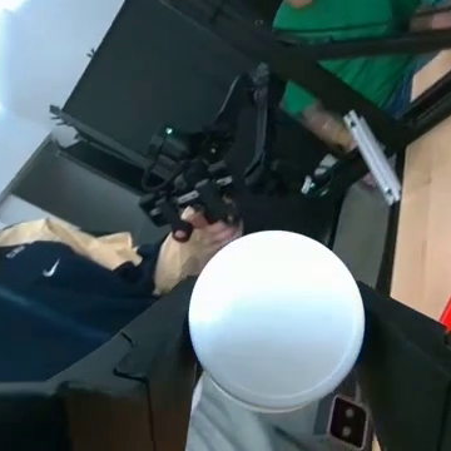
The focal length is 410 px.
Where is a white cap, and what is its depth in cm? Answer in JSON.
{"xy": [277, 315], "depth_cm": 8.0}
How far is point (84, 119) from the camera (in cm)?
233.0
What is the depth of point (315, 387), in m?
0.077
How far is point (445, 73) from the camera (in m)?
0.628
